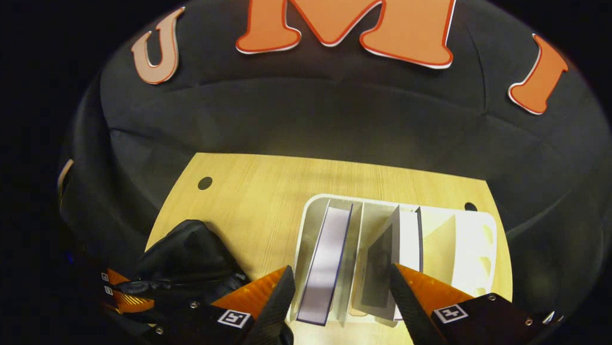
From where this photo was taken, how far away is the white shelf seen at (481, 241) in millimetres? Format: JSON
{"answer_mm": 213}
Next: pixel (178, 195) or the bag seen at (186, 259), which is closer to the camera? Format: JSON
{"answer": "bag seen at (186, 259)"}
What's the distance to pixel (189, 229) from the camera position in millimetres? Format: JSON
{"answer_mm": 396}
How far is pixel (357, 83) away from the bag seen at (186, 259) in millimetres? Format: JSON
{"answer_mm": 556}
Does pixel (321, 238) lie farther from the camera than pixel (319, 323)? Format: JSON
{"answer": true}
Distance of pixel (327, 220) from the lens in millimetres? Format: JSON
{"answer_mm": 213}
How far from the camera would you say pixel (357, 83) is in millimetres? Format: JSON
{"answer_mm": 321}
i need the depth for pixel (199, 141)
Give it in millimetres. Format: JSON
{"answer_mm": 623}
